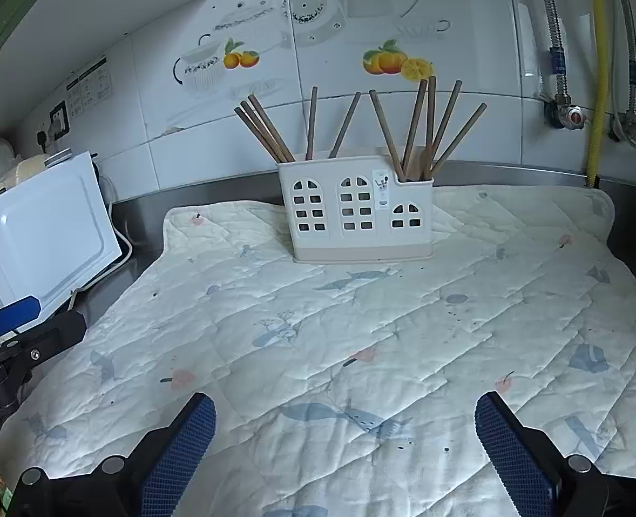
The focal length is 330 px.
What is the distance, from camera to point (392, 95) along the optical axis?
441mm

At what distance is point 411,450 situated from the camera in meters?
0.189

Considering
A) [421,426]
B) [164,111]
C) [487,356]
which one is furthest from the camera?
[164,111]

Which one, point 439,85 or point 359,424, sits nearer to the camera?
point 359,424

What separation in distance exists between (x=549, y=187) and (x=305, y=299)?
385 mm

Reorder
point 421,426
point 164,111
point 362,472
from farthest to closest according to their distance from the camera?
1. point 164,111
2. point 421,426
3. point 362,472

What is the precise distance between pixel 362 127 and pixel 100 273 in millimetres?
570

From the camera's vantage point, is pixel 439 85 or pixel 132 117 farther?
pixel 132 117

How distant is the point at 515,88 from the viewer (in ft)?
1.239

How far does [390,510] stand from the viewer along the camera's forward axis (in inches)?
6.02

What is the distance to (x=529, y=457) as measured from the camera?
2.36 inches

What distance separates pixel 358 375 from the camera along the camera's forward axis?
0.861 feet

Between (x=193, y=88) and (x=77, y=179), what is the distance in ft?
0.909

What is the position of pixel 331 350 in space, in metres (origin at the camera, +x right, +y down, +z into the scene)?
(0.012, 0.084, 0.295)

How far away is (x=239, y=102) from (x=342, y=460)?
526 mm

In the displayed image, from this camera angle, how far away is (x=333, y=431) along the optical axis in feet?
0.707

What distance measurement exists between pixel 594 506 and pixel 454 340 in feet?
0.833

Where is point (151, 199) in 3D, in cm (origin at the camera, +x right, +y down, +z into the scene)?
(-34.7, -13.2, 62.7)

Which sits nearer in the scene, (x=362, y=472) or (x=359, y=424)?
(x=362, y=472)

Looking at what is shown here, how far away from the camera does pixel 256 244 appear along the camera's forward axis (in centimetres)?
54.7

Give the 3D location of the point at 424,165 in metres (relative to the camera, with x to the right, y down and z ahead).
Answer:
(0.126, -0.117, 0.381)

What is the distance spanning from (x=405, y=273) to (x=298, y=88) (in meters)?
0.324

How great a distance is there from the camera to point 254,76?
0.477 meters
